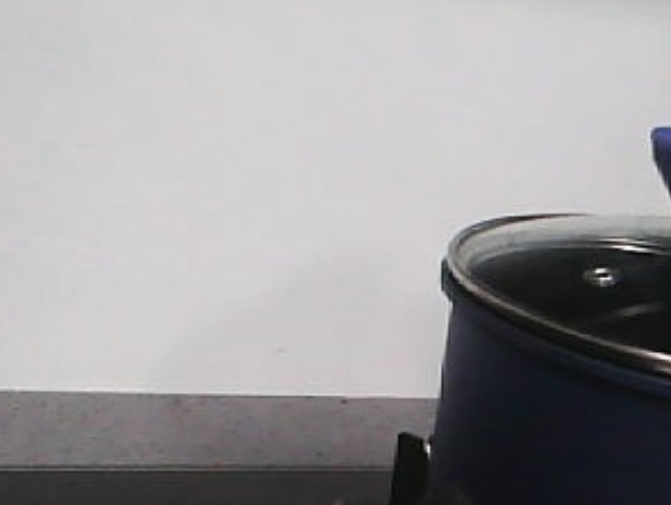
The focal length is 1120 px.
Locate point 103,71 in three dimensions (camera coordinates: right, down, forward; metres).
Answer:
(-0.109, -0.086, 0.541)

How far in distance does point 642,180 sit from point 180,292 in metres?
0.26

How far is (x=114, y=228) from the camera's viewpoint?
565 millimetres

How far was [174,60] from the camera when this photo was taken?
0.55 metres

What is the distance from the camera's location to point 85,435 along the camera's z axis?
1.771 feet

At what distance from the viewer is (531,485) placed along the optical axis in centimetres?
30.2

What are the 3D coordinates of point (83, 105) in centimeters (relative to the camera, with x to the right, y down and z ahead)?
(-12.0, -7.0, 54.4)

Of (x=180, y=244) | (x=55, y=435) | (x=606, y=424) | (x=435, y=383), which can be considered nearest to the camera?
(x=606, y=424)

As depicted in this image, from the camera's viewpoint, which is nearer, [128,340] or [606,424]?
[606,424]

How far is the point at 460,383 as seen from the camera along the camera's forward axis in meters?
0.33

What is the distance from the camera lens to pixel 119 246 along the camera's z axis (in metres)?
0.57

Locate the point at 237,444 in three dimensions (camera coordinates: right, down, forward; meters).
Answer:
(-0.047, 0.093, 0.546)

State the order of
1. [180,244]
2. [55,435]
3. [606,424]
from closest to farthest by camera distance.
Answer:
[606,424] < [55,435] < [180,244]

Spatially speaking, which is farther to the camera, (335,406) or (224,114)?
(335,406)

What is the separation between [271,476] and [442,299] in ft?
0.50

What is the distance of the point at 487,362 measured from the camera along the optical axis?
31.2 centimetres

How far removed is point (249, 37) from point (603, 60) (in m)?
0.19

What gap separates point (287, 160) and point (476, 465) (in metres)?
0.28

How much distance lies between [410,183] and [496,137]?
2.05 inches

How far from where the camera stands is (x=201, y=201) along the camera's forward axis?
568 mm

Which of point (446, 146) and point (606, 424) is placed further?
point (446, 146)

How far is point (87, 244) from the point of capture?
565 millimetres

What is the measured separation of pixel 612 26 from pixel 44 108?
0.29m
